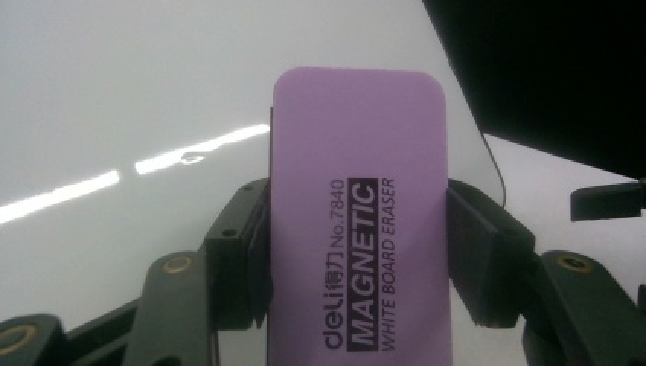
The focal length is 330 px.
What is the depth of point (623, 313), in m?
0.051
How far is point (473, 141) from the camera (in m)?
0.300
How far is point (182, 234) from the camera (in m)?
0.180
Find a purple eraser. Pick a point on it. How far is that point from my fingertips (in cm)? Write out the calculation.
Where the fingertips would meet: at (351, 205), depth ≈ 11.4 cm
Purple eraser: at (360, 311), depth ≈ 8.2 cm
Forward = object depth - fingertip depth = 8.2 - 11.4 = -3.2 cm
Right of the fingertips ≈ 0.0 cm
Down from the fingertips ≈ 2.4 cm
Total distance = √(forward² + right² + down²) = √((-3.2)² + 0.0² + 2.4²) = 4.0 cm
